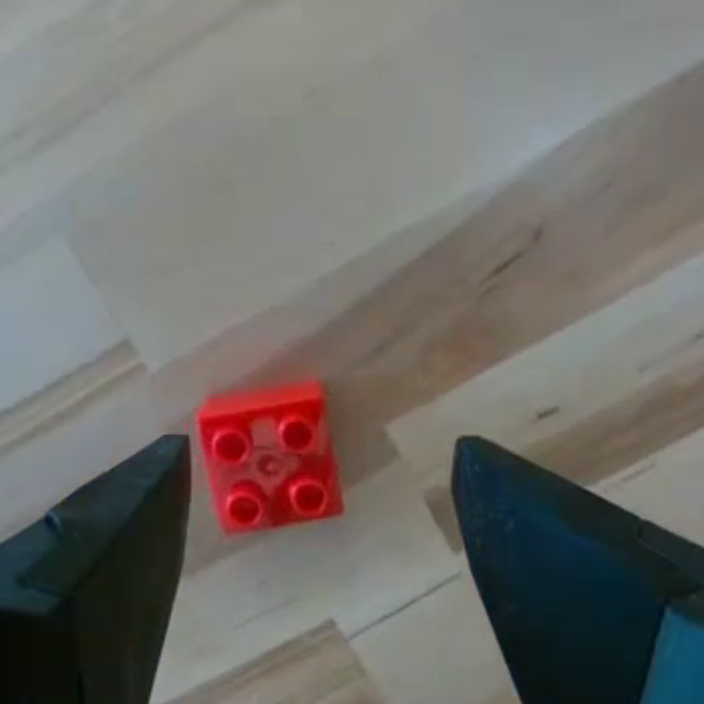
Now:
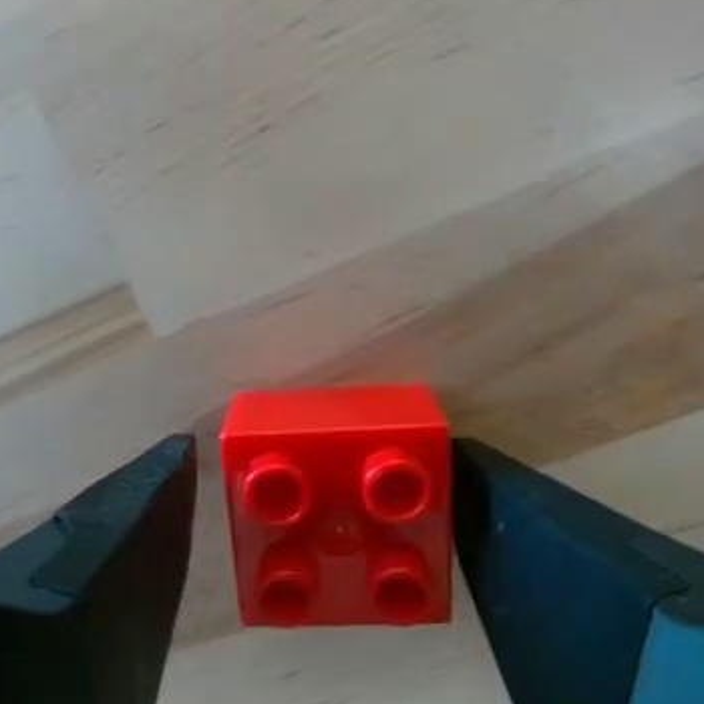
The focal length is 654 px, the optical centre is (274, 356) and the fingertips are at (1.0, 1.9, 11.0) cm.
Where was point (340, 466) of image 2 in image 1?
[265, 426]
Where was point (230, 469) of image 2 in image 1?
[204, 437]
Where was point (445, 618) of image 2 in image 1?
[340, 510]
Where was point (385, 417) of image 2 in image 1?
[289, 396]
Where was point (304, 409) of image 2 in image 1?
[244, 398]
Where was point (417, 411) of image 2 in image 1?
[307, 392]
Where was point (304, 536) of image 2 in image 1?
[252, 471]
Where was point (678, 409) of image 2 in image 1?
[466, 375]
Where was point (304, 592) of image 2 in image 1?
[254, 506]
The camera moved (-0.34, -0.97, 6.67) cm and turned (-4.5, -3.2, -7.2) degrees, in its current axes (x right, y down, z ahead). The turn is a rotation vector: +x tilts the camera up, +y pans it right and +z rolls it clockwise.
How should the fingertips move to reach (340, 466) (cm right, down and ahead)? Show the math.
In image 1: (265, 426)
Lens distortion: small
Without the rotation = (265, 426) rotated by (4.5, 3.2, 7.2) degrees = (296, 375)
Disparity in y = 375 - 466 = -91 px
Pixels from centre = 375 - 356 = 19 px
Depth = (focal length * move down - pixels from centre * move ahead) / disparity = (654 * (-0.97) - 19 * 6.67) / (-91) = (-634.38 - 126.73) / (-91) = -761.11 / (-91) = 8.4 cm
Right of the camera = (x - centre x) * depth / focal length = (340 - 274) * 8.4 / 654 = 0.8 cm
Down from the camera = (y - centre y) * depth / focal length = (466 - 356) * 8.4 / 654 = 1.4 cm
From the fingertips = (right, down, depth) - fingertips = (0.8, 1.4, 8.4) - (1.0, 1.9, 11.0) = (-0.2, -0.5, -2.6) cm
Is that point where the fingertips would close? maybe
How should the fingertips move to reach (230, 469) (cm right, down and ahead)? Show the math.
In image 1: (204, 437)
Lens distortion: small
Without the rotation = (204, 437) rotated by (4.5, 3.2, 7.2) degrees = (235, 378)
Disparity in y = 378 - 469 = -91 px
Pixels from centre = 378 - 356 = 22 px
Depth = (focal length * move down - pixels from centre * move ahead) / disparity = (654 * (-0.97) - 22 * 6.67) / (-91) = (-634.38 - 146.74) / (-91) = -781.12 / (-91) = 8.6 cm
Right of the camera = (x - centre x) * depth / focal length = (230 - 274) * 8.6 / 654 = -0.6 cm
Down from the camera = (y - centre y) * depth / focal length = (469 - 356) * 8.6 / 654 = 1.5 cm
From the fingertips = (right, down, depth) - fingertips = (-0.6, 1.5, 8.6) - (1.0, 1.9, 11.0) = (-1.6, -0.4, -2.4) cm
Is that point where the fingertips would close? maybe
